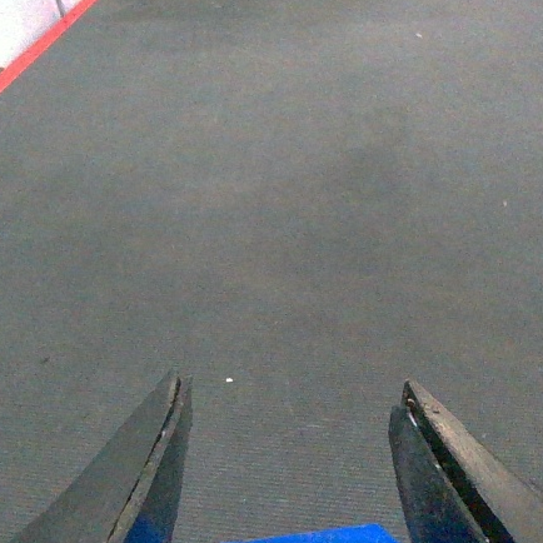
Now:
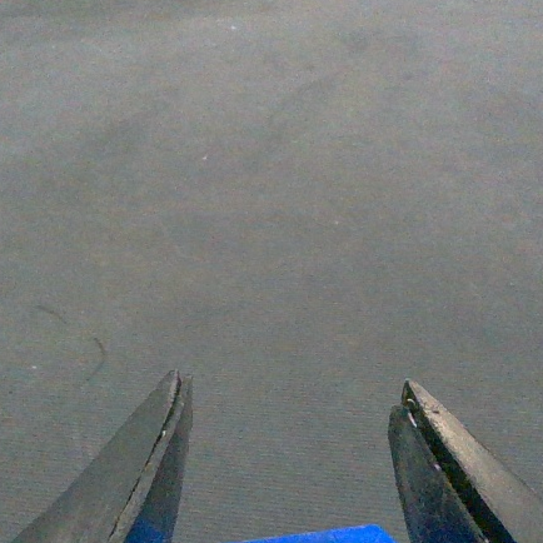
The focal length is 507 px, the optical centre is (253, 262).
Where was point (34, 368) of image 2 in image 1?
hidden
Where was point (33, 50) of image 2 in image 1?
[181, 59]
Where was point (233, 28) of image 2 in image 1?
[417, 35]
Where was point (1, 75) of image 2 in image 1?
[160, 89]
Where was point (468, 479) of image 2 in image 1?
on the gripper
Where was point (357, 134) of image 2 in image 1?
out of view
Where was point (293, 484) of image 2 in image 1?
out of view
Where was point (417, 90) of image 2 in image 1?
out of view
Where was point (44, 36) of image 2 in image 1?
[185, 43]
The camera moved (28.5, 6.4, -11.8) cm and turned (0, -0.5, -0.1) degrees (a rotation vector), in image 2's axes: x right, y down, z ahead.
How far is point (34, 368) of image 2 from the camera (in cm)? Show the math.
Same point in image 1: hidden, so can't triangulate
Depth by eye ≈ 37.4 cm
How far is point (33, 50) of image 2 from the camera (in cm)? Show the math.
Same point in image 1: (181, 59)
Lens distortion: small
Corrected for the turn = (181, 59) rotated by (0, 0.5, 0.1) degrees = (186, 59)
Disparity in x = 186 − 33 = 153 px
Pixels from centre = 186 − 253 = -67 px
Depth = (focal length × move right − pixels from centre × move ahead) / disparity = (507 × 28.5 − (-67) × (-11.8)) / 153 = (14449.5 − 790.6) / 153 = 13658.9 / 153 = 89.3 cm
